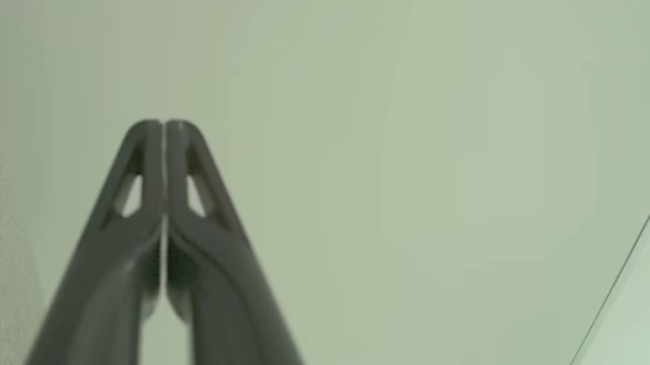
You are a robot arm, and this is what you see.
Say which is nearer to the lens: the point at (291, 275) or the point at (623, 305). the point at (291, 275)
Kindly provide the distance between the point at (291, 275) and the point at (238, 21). ~48.8 centimetres
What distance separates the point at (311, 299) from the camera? ~112.5 centimetres
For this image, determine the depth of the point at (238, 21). ~75.4 centimetres
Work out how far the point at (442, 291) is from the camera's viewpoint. ~117.3 centimetres
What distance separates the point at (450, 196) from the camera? ~102.5 centimetres
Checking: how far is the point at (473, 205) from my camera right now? ~104.5 centimetres
